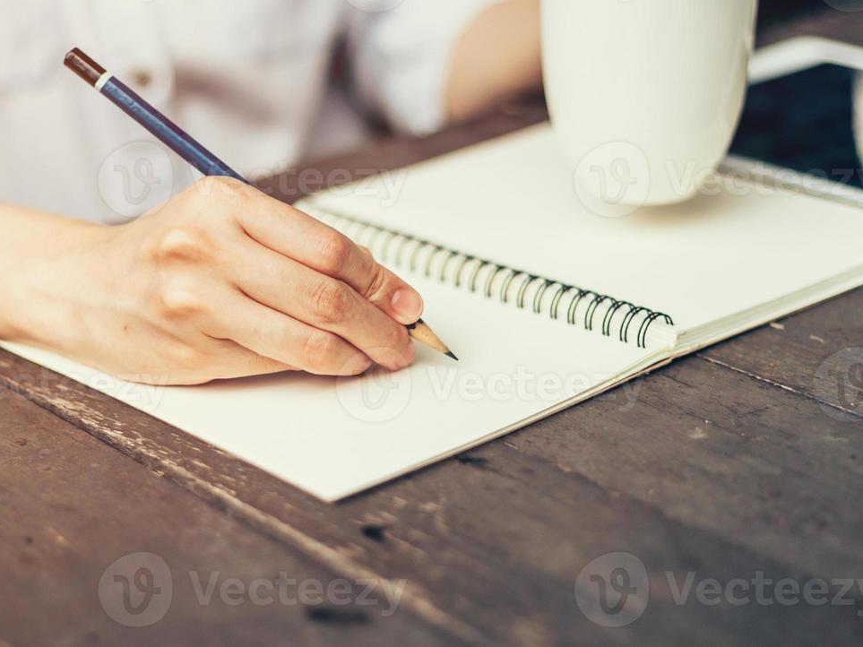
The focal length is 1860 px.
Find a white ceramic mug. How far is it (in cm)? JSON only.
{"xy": [645, 52], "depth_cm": 62.4}
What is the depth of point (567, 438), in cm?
54.9
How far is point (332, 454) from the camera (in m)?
0.540
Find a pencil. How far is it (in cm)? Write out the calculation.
Location: (186, 147)
Edge pixels: (68, 52), (455, 358)
Apparent size = √((455 - 68)² + (358 - 52)²) = 493 px
Actual size ≈ 16.3 cm
Distance from the camera = focal length × actual size / apparent size = 1860 × 16.3 / 493 = 61.5 cm
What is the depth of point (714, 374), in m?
0.582
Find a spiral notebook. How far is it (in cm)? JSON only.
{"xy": [522, 310], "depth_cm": 61.9}
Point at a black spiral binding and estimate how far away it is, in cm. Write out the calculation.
Location: (499, 276)
Edge pixels: (309, 210), (670, 326)
Apparent size = √((670 - 309)² + (326 - 210)²) = 379 px
Actual size ≈ 12.8 cm
Distance from the camera = focal length × actual size / apparent size = 1860 × 12.8 / 379 = 62.8 cm
